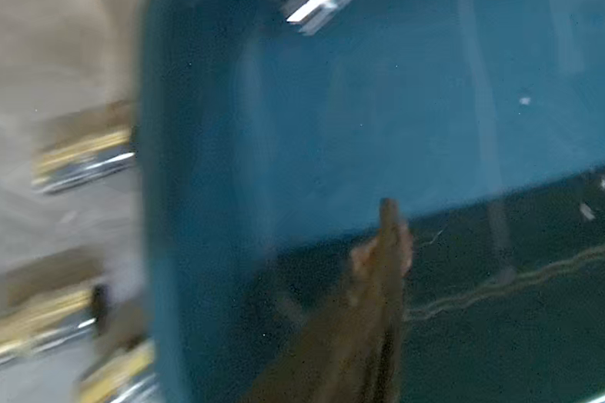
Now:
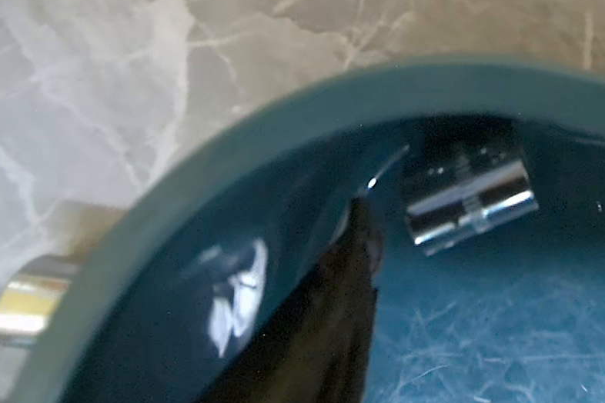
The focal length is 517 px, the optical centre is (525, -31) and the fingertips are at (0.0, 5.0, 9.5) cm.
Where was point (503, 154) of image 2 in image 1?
out of view
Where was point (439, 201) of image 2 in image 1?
[301, 1]
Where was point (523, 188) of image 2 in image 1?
out of view
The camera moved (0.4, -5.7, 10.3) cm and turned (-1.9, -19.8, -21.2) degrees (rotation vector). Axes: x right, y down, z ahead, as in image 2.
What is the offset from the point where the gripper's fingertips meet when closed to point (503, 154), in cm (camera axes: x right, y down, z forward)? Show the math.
Match in image 1: out of view, so can't triangulate
Depth ≈ 10.7 cm
Right of the camera ≈ -0.5 cm
Down from the camera ≈ 3.6 cm
Offset = (right, down, depth) - fingertips = (-0.5, 3.6, 10.7) - (0.0, 5.0, 9.5) = (-0.5, -1.4, 1.2) cm
Between the fingers? no
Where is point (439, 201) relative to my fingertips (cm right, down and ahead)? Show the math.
Match in image 1: (301, 1)
Lens distortion: small
With the camera's turn undone = (301, 1) rotated by (1.9, 19.8, 21.2) degrees = (495, -63)
Disparity in y = -63 - 201 = -264 px
Pixels from centre = -63 - (-31) = -32 px
Depth = (focal length · move down - pixels from centre · move ahead) / disparity = (517 · (-5.7) - (-32) · 10.3) / (-264) = (-2946.9 - (-329.6)) / (-264) = -2617.3 / (-264) = 9.9 cm
Right of the camera ≈ -1.7 cm
Down from the camera ≈ 4.2 cm
Offset = (right, down, depth) - fingertips = (-1.7, 4.2, 9.9) - (0.0, 5.0, 9.5) = (-1.7, -0.8, 0.4) cm
Between the fingers? maybe
